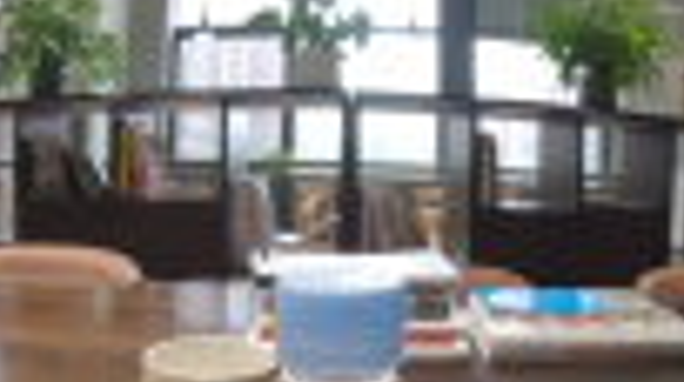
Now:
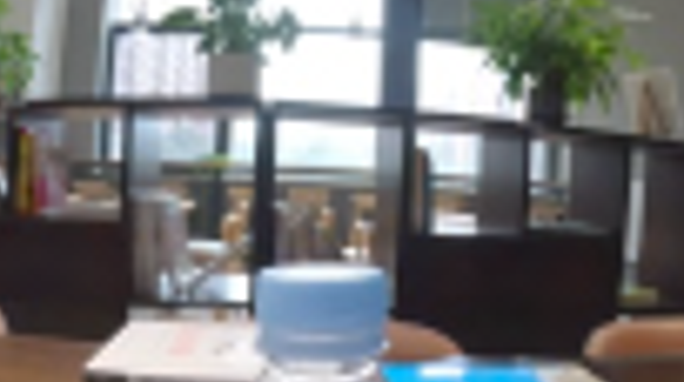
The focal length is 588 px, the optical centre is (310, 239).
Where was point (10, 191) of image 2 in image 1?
[110, 176]
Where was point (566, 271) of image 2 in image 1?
[620, 242]
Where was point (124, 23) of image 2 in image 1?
[186, 27]
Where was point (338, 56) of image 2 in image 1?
[399, 53]
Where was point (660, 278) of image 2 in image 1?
out of view
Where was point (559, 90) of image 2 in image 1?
[609, 78]
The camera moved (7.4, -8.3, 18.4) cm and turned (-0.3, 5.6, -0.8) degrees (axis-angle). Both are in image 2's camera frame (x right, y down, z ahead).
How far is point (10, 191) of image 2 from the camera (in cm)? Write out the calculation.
In image 1: (110, 176)
Lens distortion: too large to triangulate
Estimated depth ~ 159.1 cm
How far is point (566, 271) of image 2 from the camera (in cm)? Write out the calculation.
In image 1: (620, 242)
Lens distortion: too large to triangulate
Estimated depth ~ 168.3 cm
